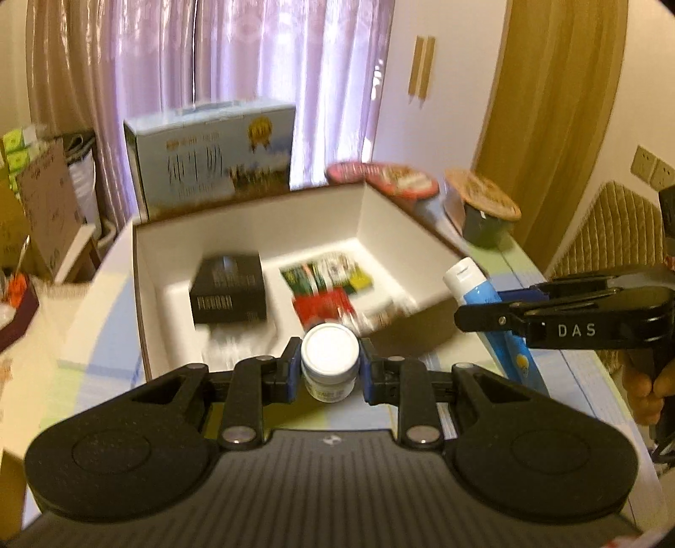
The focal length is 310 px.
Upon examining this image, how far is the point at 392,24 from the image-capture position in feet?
3.385

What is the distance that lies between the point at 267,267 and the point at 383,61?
3.980ft

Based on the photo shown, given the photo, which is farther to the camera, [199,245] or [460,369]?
[199,245]

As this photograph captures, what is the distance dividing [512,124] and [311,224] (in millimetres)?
566

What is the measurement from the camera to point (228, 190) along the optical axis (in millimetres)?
481

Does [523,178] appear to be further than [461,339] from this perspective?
Yes

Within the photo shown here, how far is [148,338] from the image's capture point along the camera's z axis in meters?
0.229

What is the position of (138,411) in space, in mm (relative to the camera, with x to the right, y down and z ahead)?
(-48, 35, 60)

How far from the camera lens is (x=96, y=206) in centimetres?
115.3

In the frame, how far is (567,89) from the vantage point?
54.9cm

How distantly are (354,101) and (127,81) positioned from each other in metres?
1.040

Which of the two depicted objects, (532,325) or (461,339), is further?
(461,339)

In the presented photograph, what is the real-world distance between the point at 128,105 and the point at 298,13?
2.771 ft

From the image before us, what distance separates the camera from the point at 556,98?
56.6 cm

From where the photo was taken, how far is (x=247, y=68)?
110.7cm

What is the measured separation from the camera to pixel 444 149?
2.654ft

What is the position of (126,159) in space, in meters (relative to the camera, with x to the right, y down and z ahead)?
(-0.973, -0.518, 1.182)

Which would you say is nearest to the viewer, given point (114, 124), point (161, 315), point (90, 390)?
point (90, 390)

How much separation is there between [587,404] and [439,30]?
1.007 metres

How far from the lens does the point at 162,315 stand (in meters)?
0.359

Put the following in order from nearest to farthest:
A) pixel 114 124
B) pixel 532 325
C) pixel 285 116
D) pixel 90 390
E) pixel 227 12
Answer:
pixel 532 325, pixel 90 390, pixel 285 116, pixel 227 12, pixel 114 124

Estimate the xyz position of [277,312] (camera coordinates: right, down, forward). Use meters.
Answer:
(-0.070, 0.054, 0.394)

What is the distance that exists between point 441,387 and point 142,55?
1.537 metres
